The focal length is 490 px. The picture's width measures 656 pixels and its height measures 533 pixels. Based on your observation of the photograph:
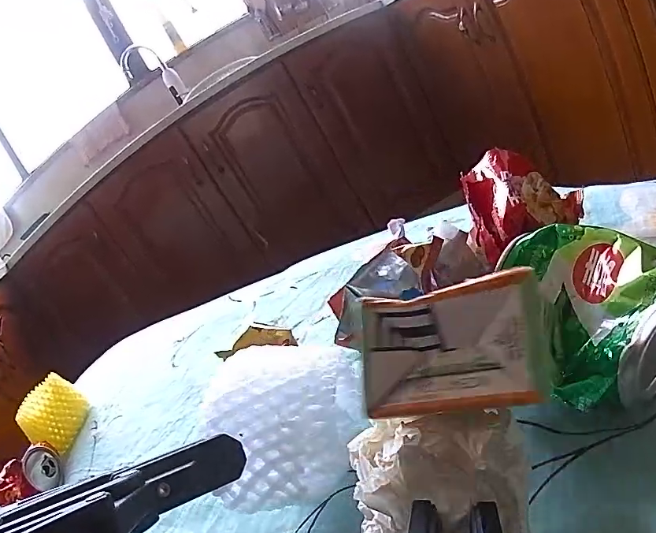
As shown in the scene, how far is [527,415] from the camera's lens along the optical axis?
0.567ft

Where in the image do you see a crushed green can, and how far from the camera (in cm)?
(611, 314), 15.5 cm

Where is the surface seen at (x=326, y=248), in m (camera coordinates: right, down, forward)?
(-0.006, -0.056, 1.550)

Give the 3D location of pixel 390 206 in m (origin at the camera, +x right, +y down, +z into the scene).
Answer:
(0.192, -0.192, 1.546)

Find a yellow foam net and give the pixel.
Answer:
[52, 412]

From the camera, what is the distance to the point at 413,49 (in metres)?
1.362

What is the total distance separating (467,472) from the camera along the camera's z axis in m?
0.106

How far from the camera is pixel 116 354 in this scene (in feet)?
2.083

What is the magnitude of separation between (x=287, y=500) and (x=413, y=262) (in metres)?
0.110

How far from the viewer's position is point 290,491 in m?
0.169

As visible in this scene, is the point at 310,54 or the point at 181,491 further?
the point at 310,54

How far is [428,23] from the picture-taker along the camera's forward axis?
120.4cm

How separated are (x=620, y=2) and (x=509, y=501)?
815 millimetres

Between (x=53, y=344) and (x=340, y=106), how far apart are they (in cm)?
118.0

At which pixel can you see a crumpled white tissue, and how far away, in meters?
(430,456), 0.108 meters

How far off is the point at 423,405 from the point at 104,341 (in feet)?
5.225

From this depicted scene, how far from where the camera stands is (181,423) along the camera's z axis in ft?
1.156

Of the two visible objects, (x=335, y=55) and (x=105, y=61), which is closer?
(x=335, y=55)

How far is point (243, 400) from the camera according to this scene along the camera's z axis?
0.589 feet

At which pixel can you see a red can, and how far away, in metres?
[32, 471], 0.407 metres

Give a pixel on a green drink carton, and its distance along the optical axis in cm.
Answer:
[446,353], 10.7 cm

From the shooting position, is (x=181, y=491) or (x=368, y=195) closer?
(x=181, y=491)
